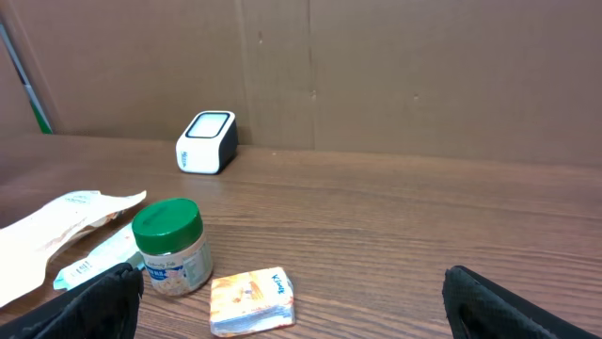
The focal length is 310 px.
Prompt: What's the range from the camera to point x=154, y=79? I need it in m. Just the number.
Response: 0.711

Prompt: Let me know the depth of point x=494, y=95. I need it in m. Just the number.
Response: 0.513

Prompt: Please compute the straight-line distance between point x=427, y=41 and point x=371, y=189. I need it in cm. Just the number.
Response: 26.6

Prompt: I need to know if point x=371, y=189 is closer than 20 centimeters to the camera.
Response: No.

